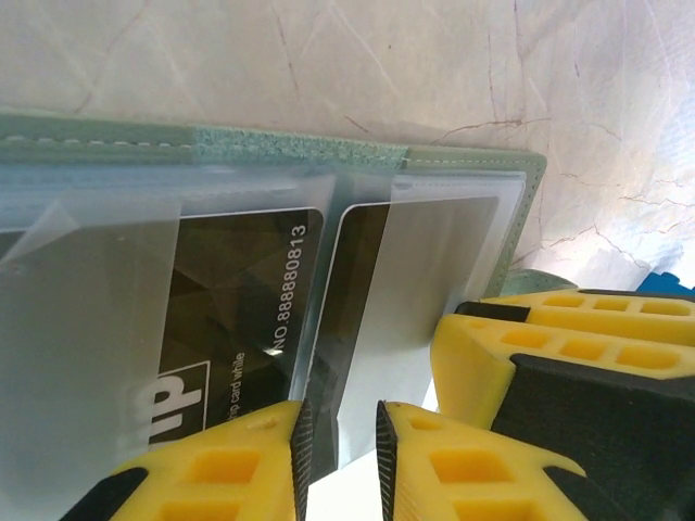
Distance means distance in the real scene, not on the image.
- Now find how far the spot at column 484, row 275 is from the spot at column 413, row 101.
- 2.5in
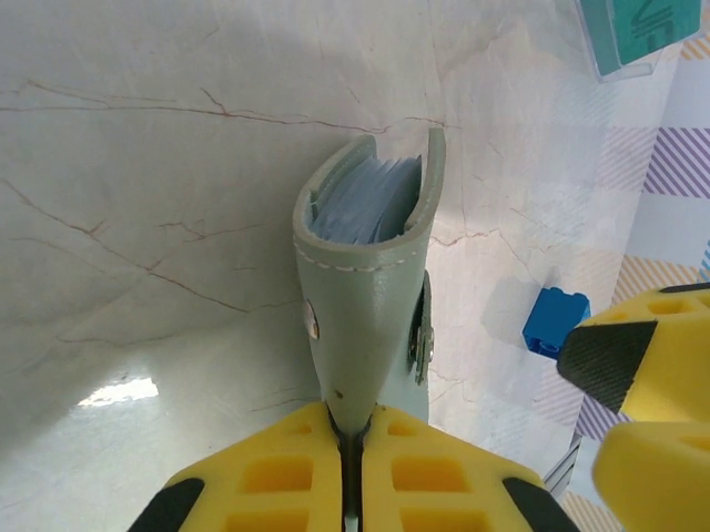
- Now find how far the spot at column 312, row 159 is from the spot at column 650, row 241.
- 24.2in
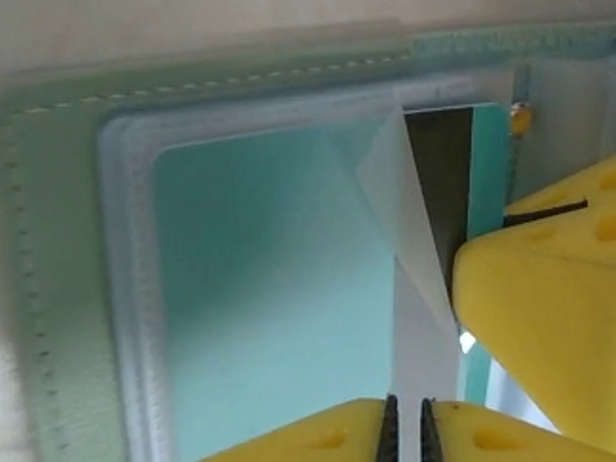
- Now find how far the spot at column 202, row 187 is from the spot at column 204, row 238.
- 0.3in
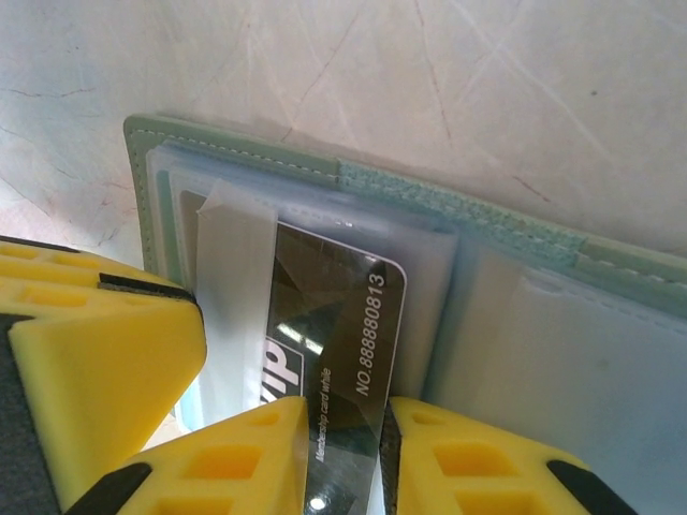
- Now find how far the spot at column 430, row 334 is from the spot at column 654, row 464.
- 1.5in
